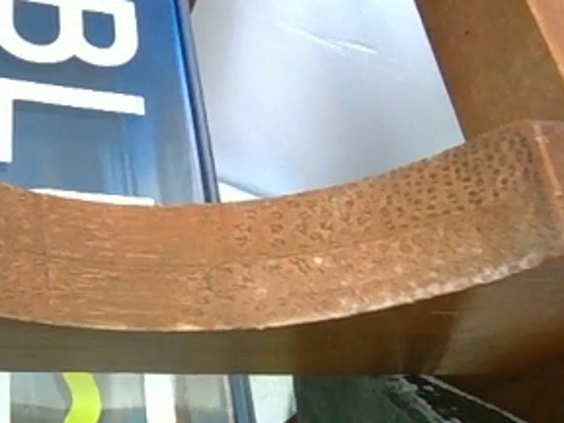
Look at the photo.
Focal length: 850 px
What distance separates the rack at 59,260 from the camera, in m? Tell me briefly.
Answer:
Roughly 0.086 metres from the viewpoint.
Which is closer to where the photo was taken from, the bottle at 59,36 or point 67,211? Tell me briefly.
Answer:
Point 67,211, by the look of it.
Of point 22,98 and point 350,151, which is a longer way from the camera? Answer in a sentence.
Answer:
It would be point 350,151.
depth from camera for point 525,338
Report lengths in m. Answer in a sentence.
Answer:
That's 0.106 metres.
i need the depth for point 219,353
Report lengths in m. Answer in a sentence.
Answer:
The camera is 0.097 metres from point 219,353.
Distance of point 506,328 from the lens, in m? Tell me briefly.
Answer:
0.102 metres or so.
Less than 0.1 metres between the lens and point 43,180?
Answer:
nope
